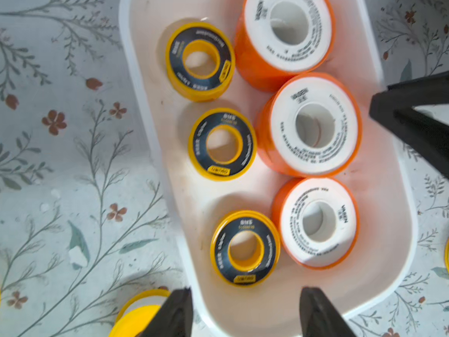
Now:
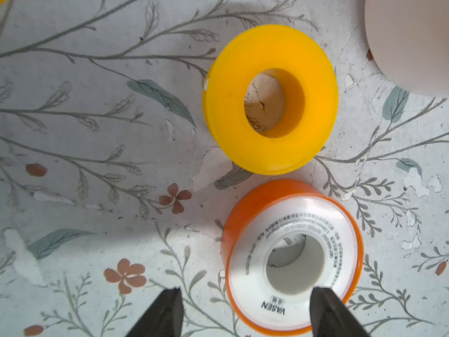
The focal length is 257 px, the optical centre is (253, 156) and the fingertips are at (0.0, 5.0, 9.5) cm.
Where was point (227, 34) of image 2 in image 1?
[123, 296]
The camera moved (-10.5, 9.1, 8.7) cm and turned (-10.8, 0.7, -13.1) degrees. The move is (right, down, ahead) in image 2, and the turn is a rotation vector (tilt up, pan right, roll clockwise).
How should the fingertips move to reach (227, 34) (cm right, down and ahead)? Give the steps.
Match in image 1: (123, 296)
Lens distortion: small, but non-square pixels can throw off triangulation
Depth by eye ≈ 12.0 cm
Right of the camera ≈ -1.2 cm
Down from the camera ≈ -5.4 cm
Offset = (right, down, depth) − fingertips = (-1.2, -5.4, 12.0) − (0.0, 5.0, 9.5) = (-1.2, -10.4, 2.5) cm
Between the fingers? no
